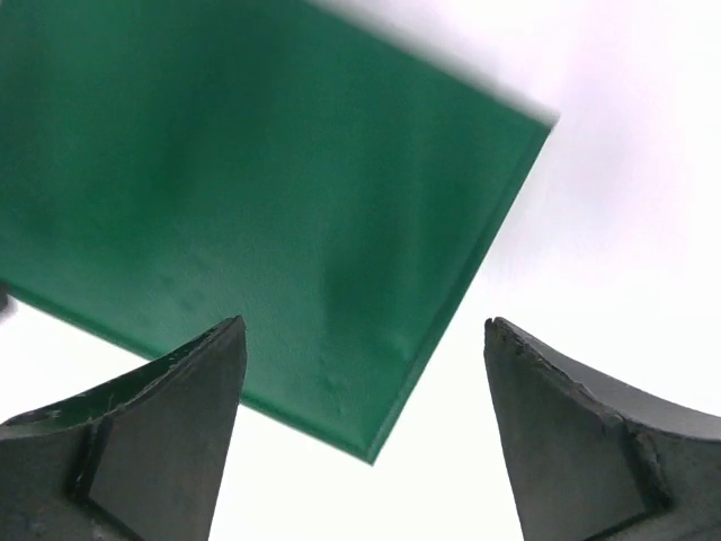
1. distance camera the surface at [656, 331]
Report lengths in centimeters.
30.0 centimeters.
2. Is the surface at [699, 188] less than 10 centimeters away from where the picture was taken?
No.
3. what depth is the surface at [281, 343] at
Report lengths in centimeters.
20.6 centimeters.
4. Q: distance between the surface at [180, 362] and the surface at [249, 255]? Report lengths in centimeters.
10.2 centimeters.
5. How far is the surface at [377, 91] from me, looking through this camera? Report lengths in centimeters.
19.6 centimeters.
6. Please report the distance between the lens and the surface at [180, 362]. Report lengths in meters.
0.104 meters.
